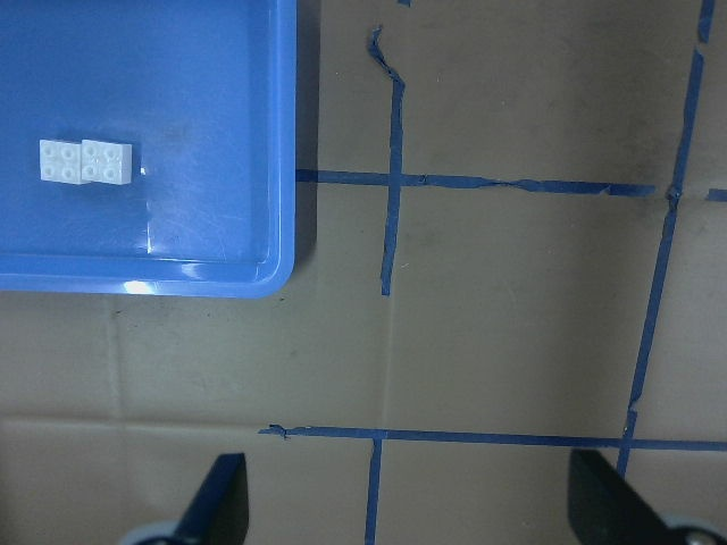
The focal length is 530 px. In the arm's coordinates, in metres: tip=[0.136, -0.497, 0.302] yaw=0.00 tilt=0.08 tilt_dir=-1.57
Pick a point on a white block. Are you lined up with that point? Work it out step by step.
White block: at (105, 161)
Spot straight below the gripper: (379, 273)
Error right in the image ≈ -0.216 m
Error up in the image ≈ 0.101 m
Image right, in the arm's axes = (cos(yaw), sin(yaw)) = (cos(0.00), sin(0.00)) = (1.000, 0.000)
Image up, in the arm's axes = (-sin(yaw), cos(yaw)) = (0.000, 1.000)
Move = error right × image right + error up × image up = -0.216 × (1.000, 0.000) + 0.101 × (0.000, 1.000) = (-0.216, 0.101) m
Goal = tip + move = (0.136, -0.497) + (-0.216, 0.101) = (-0.080, -0.396) m
Distance to move = √((-0.216)² + 0.101²) = 0.238 m
Lined up (within 0.02 m)? 0.238 ≥ 0.02, so no
